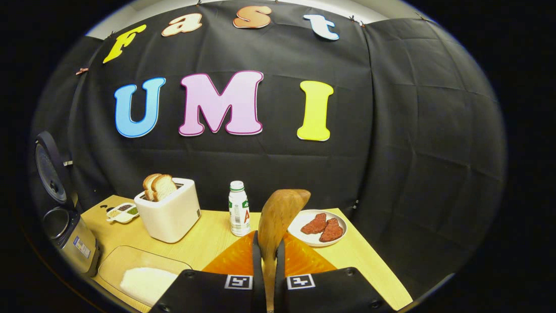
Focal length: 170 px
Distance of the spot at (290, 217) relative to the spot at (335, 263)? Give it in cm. Around 36.0 centimetres.
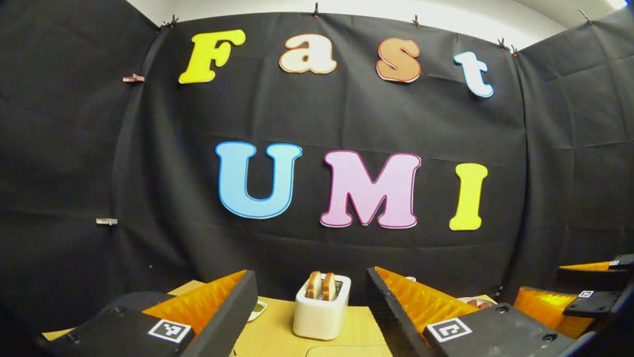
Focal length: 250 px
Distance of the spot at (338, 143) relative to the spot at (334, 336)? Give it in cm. Around 73.4 centimetres.
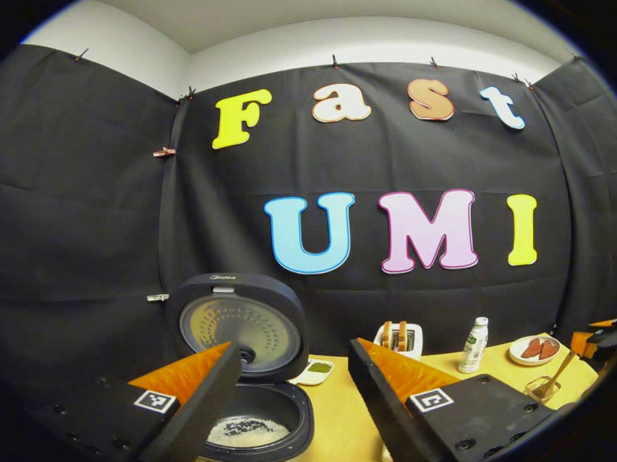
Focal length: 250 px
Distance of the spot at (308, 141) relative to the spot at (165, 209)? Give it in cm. Around 72.2 centimetres.
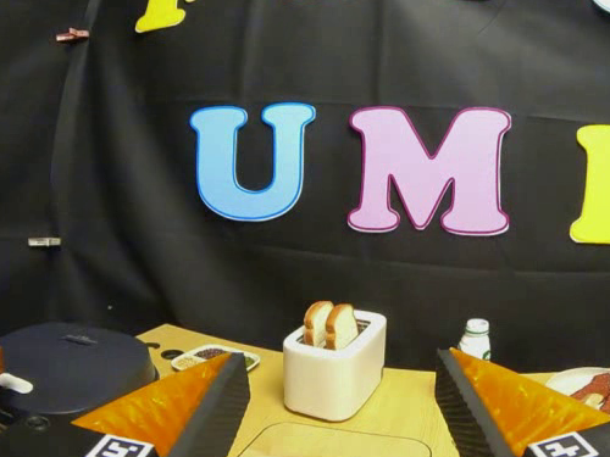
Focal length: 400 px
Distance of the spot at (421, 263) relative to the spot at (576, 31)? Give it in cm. Around 76.4 centimetres.
